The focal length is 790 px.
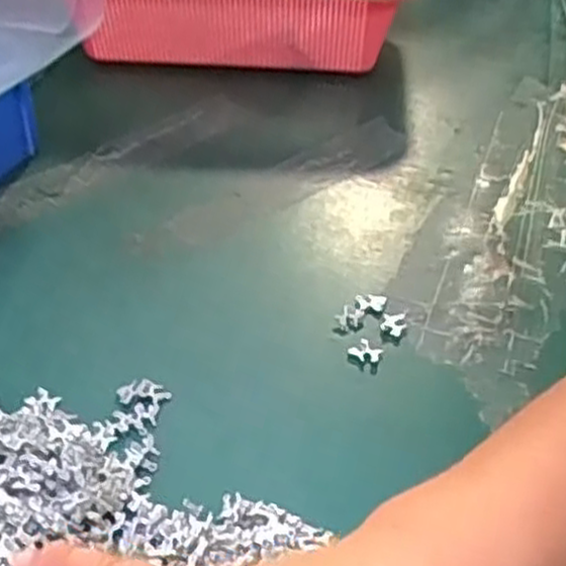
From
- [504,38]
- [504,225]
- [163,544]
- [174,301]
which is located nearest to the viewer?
[163,544]

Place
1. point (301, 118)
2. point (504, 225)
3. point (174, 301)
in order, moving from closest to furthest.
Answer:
point (174, 301) → point (504, 225) → point (301, 118)

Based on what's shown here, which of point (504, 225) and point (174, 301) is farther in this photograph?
point (504, 225)

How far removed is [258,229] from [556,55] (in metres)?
0.373

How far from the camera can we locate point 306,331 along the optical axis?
15.97 inches

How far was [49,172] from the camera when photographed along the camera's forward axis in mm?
517

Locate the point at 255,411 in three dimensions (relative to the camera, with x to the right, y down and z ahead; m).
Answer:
(-0.013, 0.061, 0.374)

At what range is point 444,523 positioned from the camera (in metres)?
0.236

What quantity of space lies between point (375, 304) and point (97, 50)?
0.348m

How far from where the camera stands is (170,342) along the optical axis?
400 mm

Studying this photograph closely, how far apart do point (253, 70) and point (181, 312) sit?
0.946ft

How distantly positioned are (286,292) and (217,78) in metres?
0.267

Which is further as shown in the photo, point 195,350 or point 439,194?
point 439,194

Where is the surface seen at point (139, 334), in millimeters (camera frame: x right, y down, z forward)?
(-74, 26, 405)

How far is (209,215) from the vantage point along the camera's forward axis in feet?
1.594

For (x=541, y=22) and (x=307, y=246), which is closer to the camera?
(x=307, y=246)

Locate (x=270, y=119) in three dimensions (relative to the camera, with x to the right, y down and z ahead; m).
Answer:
(-0.009, -0.122, 0.585)

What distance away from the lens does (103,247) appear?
18.07 inches

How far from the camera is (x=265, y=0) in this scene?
570mm

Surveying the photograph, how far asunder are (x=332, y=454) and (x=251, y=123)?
0.985 feet

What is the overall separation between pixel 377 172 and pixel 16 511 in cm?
33.5

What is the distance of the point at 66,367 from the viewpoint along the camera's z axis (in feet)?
1.251

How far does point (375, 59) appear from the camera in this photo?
0.614 m
